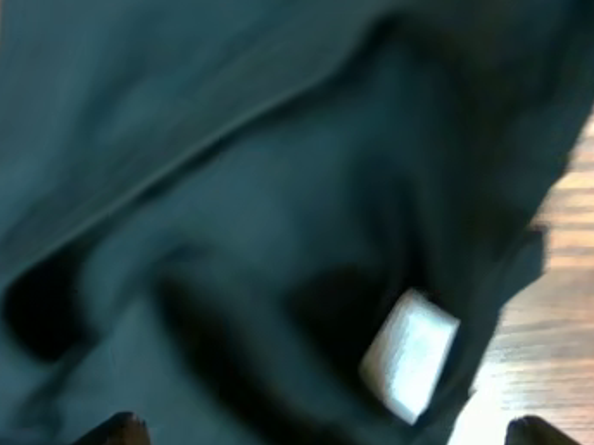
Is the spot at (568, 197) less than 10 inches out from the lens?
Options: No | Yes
Yes
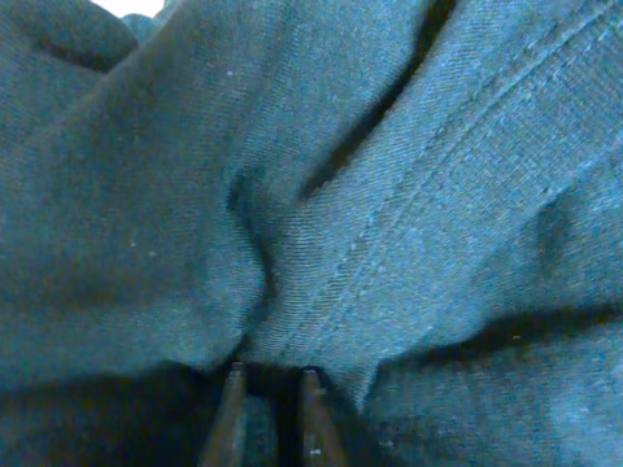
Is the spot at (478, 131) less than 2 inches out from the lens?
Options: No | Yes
No
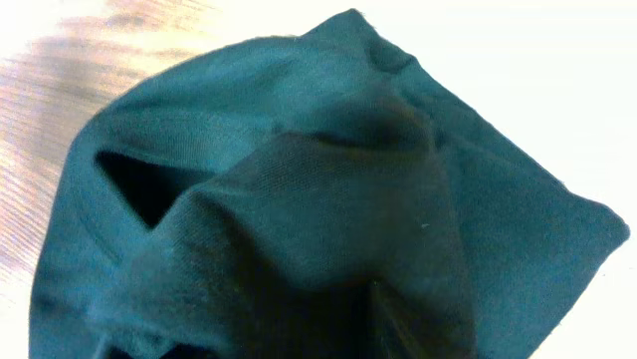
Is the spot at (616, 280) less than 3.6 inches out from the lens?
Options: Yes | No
No
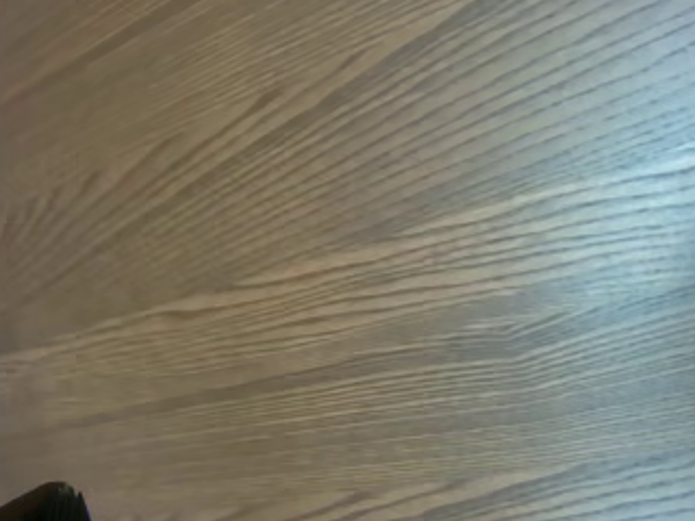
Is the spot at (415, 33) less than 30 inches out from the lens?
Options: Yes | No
Yes
